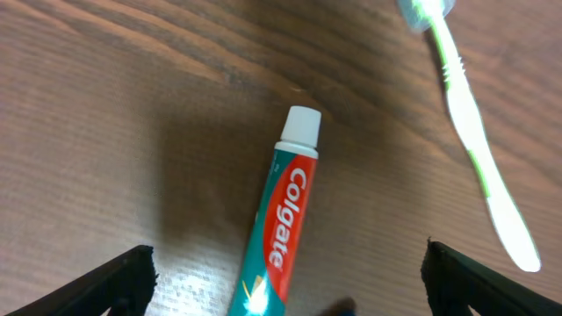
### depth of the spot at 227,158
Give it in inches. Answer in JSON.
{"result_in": 5.9}

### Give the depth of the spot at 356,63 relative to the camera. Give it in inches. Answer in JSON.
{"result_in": 6.3}

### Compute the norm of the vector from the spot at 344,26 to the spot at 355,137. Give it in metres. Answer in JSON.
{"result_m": 0.063}

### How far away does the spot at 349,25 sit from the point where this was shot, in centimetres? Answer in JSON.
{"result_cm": 16.1}

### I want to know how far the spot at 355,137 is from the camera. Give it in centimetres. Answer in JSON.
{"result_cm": 15.9}

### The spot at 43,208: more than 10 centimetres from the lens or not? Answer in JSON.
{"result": true}

